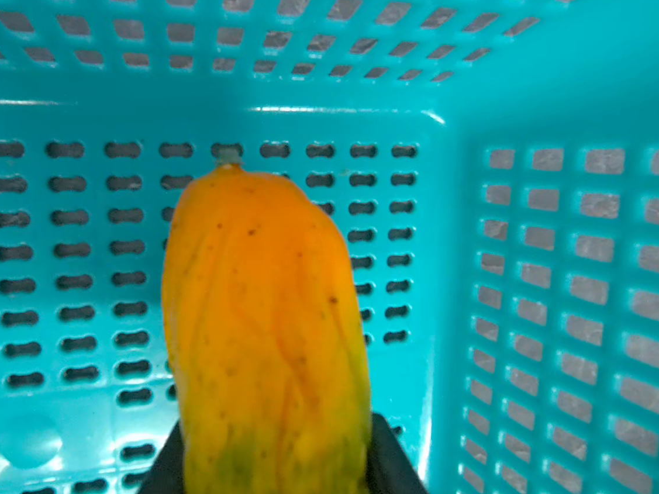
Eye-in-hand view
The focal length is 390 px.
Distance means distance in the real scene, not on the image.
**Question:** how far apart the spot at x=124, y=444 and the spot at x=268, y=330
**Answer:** 9.1 cm.

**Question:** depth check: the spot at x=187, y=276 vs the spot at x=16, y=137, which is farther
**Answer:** The spot at x=16, y=137.

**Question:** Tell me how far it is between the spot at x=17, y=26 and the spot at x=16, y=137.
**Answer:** 3.6 cm.

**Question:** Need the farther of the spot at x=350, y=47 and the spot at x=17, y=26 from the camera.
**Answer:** The spot at x=350, y=47.

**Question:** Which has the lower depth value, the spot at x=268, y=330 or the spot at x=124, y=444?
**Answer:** The spot at x=268, y=330.

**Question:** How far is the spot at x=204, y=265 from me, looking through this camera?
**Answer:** 6.7 cm.

